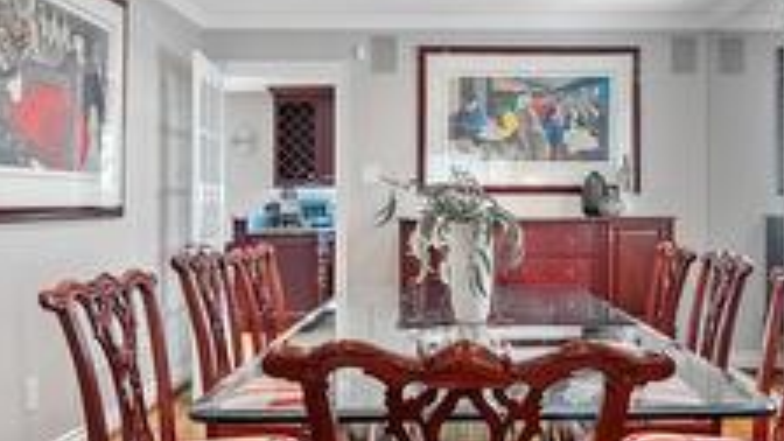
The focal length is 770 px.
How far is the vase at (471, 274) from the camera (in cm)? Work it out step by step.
Edges: (471, 224), (465, 324)
True size ~ 34.2 cm
Size in the image = sqrt((471 - 465)**2 + (324 - 224)**2) = 100 px
Depth = focal length * true size / size in the image = 770 * 34.2 / 100 = 263.3 cm
